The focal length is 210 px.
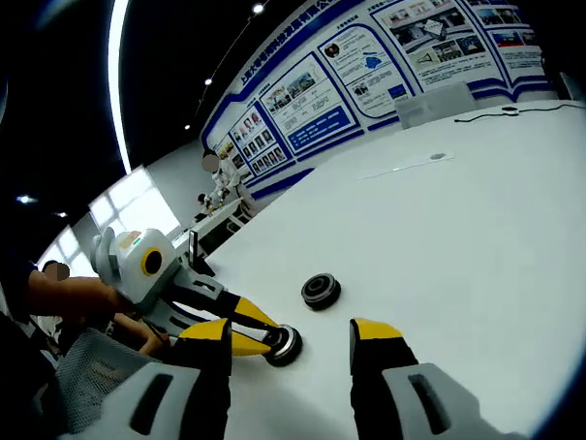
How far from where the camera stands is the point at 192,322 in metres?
0.159

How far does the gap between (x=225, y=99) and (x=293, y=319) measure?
3.759m

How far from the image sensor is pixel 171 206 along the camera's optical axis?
3.827 meters

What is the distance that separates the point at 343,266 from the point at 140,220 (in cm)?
443.9

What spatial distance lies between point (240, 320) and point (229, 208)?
203.4 cm

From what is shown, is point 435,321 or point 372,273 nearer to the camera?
point 435,321

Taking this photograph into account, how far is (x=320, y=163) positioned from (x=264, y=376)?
282.1cm

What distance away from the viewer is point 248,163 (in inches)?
146.08

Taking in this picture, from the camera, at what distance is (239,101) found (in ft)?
9.377

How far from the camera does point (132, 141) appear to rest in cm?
275.4

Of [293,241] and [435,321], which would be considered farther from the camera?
[293,241]

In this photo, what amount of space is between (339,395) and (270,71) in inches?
118.07

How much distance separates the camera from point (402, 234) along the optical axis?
9.44 inches

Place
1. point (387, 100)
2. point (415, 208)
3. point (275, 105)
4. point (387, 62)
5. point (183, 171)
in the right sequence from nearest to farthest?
point (415, 208) < point (387, 62) < point (387, 100) < point (275, 105) < point (183, 171)

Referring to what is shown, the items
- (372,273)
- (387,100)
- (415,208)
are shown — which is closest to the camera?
(372,273)

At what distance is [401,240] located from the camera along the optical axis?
0.756ft

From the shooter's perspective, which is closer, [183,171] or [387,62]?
[387,62]

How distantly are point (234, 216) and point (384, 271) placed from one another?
2205mm

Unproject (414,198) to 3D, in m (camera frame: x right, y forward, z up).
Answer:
(0.201, 0.297, 0.037)

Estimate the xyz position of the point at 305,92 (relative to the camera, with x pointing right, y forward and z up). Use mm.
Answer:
(159, 2176, 1573)

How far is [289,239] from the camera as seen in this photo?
17.02 inches

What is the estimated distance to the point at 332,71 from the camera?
1796 mm

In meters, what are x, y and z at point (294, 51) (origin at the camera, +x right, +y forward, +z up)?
(0.030, 1.844, 2.018)
